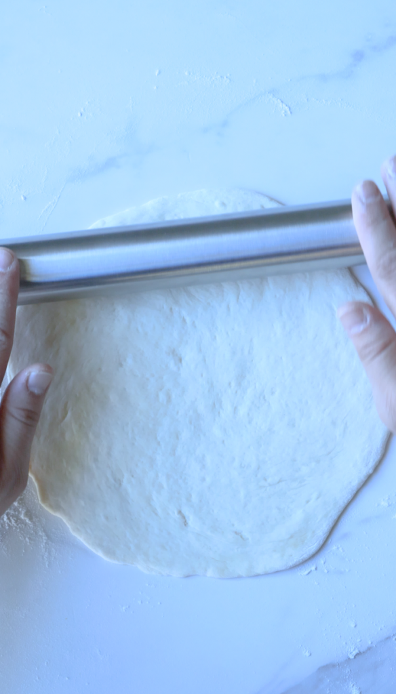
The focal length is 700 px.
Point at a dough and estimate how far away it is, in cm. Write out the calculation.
Location: (201, 415)
Opposite edges: (9, 373), (379, 421)
Apparent size = √((379 − 9)² + (421 − 373)²) = 373 px
Actual size ≈ 29.5 cm
Distance from the camera = focal length × actual size ÷ apparent size = 700 × 29.5 ÷ 373 = 55.4 cm
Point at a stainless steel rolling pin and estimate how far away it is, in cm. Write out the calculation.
Location: (185, 253)
Opposite edges: (21, 270), (388, 203)
Apparent size = √((388 − 21)² + (270 − 203)²) = 373 px
Actual size ≈ 27.5 cm
Distance from the camera = focal length × actual size ÷ apparent size = 700 × 27.5 ÷ 373 = 51.6 cm
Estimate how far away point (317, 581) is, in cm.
56.4
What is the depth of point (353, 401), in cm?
55.4
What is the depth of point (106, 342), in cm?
55.1
